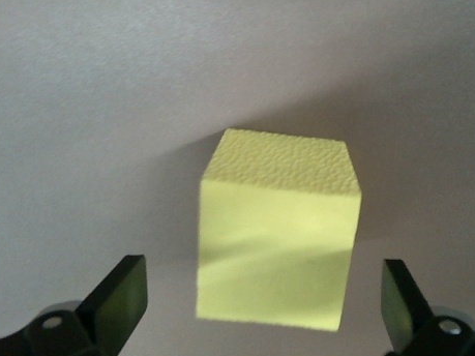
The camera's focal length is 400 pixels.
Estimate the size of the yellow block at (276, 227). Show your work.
Actual size ≈ 8.3 cm
Endpoints: (267, 323), (286, 136)
Apparent size = sqrt((286 - 267)^2 + (323 - 136)^2) = 188 px
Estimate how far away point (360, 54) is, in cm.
19.0
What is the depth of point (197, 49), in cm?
19.0
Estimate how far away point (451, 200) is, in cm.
21.5
